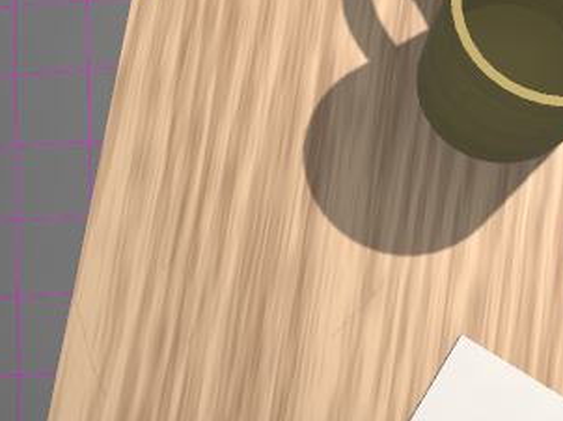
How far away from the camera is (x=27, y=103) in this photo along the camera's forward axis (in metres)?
0.33

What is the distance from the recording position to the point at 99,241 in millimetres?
323

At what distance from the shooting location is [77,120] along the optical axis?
1.087ft

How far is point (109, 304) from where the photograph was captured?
1.047 ft

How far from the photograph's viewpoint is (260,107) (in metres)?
0.33

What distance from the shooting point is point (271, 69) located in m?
0.33

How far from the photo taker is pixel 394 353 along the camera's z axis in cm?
31.3

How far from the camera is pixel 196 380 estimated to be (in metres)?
0.31

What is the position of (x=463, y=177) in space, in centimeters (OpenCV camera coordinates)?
(7.2, -1.3, 32.2)

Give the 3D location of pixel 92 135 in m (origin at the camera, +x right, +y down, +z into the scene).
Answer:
(-0.079, -0.031, 0.330)

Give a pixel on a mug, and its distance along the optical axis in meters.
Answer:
(539, 17), 0.327 meters
